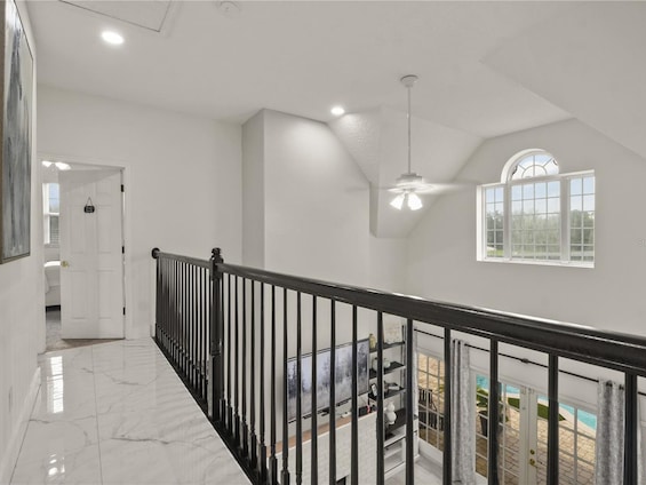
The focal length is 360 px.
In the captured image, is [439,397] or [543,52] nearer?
[543,52]

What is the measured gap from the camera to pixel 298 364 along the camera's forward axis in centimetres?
124

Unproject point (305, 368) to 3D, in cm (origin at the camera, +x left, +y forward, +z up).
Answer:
(23, 478, -167)

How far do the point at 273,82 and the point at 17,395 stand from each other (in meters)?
3.27

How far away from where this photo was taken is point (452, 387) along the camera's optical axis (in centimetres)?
81

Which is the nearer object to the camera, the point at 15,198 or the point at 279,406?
the point at 15,198

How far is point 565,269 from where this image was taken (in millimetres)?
4815

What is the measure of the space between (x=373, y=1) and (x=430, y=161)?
3.21 m

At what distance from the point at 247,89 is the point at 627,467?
404 cm

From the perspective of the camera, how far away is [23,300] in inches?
82.1

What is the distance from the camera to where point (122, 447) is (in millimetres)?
1790

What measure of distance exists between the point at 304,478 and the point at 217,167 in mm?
4135

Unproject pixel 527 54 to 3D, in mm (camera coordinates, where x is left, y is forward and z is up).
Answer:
(-1677, 3030, 1545)

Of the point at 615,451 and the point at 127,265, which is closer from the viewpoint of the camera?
the point at 615,451

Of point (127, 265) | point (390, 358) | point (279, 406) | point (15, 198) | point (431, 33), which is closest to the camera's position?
point (15, 198)

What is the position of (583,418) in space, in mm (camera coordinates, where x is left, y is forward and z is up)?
(-3256, 4639, -2196)

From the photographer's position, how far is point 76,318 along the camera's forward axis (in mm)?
3894

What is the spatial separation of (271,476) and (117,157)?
3.78 m

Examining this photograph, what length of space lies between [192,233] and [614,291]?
508cm

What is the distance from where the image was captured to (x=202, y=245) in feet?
14.8

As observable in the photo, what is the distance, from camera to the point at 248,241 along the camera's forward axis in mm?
4718

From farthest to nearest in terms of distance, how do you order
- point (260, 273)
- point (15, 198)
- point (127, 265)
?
point (127, 265) > point (15, 198) > point (260, 273)

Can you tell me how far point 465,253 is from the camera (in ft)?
19.4
